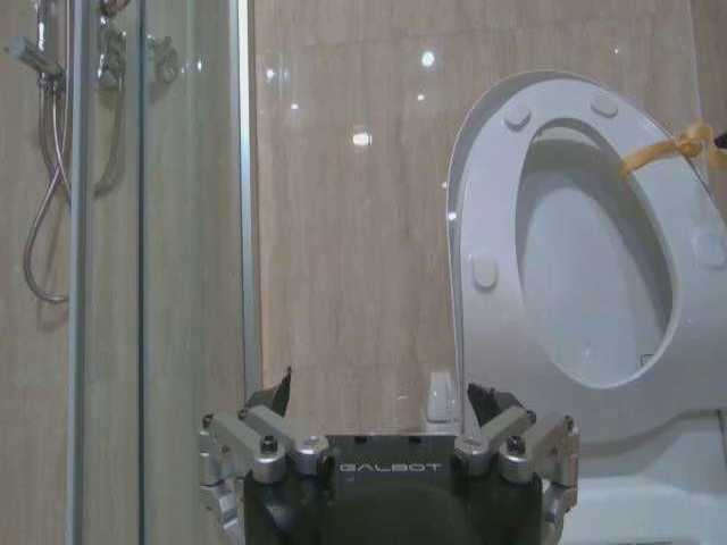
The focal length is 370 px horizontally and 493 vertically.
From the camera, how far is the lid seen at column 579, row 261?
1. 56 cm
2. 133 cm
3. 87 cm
1. 56 cm
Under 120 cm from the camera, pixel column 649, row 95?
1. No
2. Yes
2. Yes
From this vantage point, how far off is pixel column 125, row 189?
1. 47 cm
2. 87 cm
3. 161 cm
1. 47 cm
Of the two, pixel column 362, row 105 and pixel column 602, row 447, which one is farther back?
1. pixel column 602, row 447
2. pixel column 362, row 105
2. pixel column 362, row 105
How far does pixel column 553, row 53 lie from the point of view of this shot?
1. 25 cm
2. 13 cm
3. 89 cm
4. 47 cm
3. 89 cm
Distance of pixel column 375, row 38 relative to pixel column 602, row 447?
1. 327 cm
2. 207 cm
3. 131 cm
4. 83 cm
4. 83 cm
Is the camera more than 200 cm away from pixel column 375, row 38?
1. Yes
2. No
2. No
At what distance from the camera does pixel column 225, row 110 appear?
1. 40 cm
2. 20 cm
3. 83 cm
3. 83 cm
